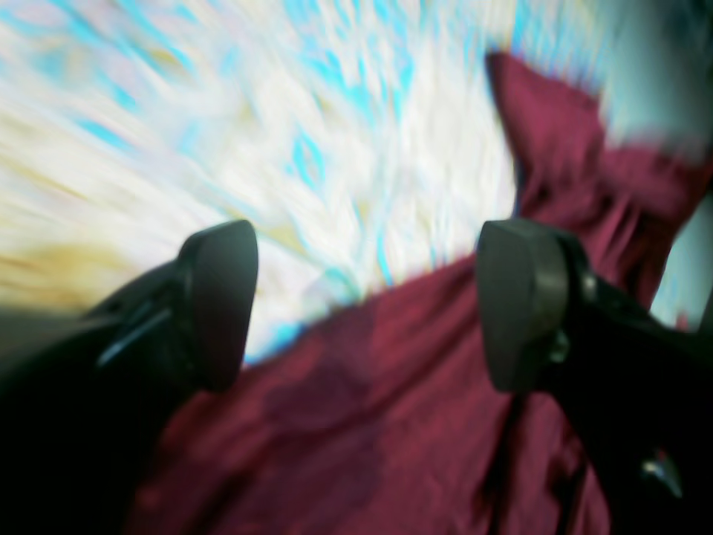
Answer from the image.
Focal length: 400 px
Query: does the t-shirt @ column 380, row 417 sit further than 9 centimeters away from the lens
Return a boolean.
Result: True
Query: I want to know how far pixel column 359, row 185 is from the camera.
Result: 21.3 centimeters
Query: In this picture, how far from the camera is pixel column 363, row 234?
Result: 20.8 centimeters
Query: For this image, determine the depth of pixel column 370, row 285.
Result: 20.4 centimeters
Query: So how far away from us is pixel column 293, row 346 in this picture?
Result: 17.2 centimeters
